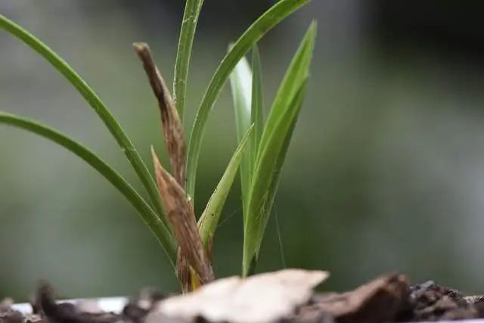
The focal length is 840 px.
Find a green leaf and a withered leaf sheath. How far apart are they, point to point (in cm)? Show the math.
Green leaf: pixel (276, 147), depth: about 19.9 cm
Withered leaf sheath: pixel (166, 113), depth: about 20.7 cm
Gap across the image: about 2.8 cm
Depth gap = 20.7 - 19.9 = 0.8 cm
Distance = sqrt(gap across the image^2 + depth gap^2) = sqrt(2.8^2 + 0.8^2) = 2.9 cm
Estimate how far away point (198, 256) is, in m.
0.208
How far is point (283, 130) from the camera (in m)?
0.195
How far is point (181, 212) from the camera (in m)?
0.202
